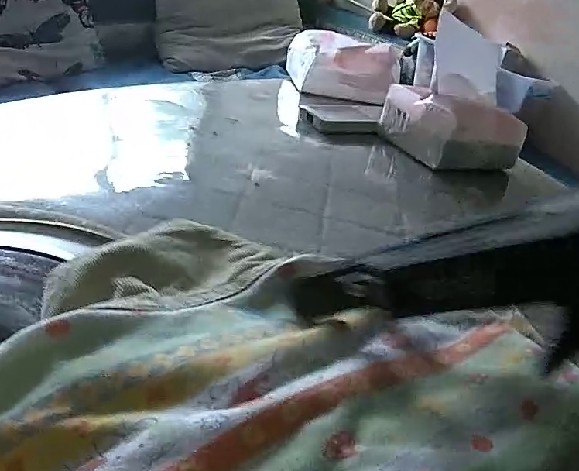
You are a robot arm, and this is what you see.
Find the distance between the point at column 57, row 358 and the camera. A rough figure will do.
=> 19 cm
Which sits further from the lens, the point at column 173, row 328 or the point at column 419, row 282?
=> the point at column 173, row 328
Using depth, how far is the point at column 173, row 328 from the point at column 419, row 282? A rough figure will do.
=> 10 cm
Please compute the straight-line distance between the point at column 183, row 33 and the point at column 57, row 358. A rough figure will do.
=> 195 cm
